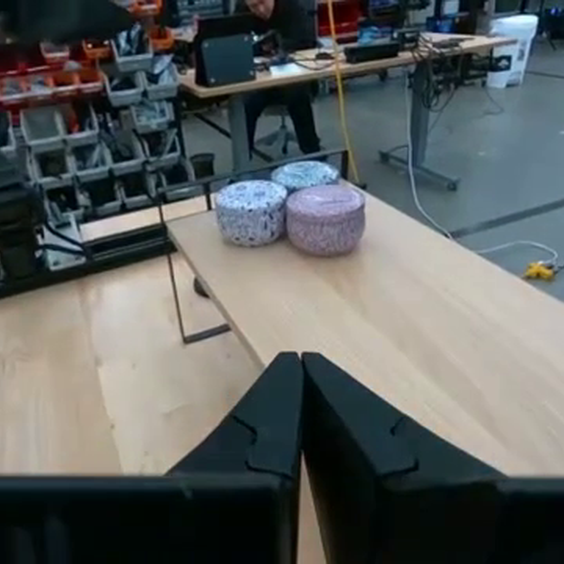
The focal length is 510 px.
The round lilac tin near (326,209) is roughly 0.059 m across.
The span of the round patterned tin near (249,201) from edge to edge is 0.055 m.
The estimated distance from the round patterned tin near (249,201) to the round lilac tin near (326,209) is 0.065 m.
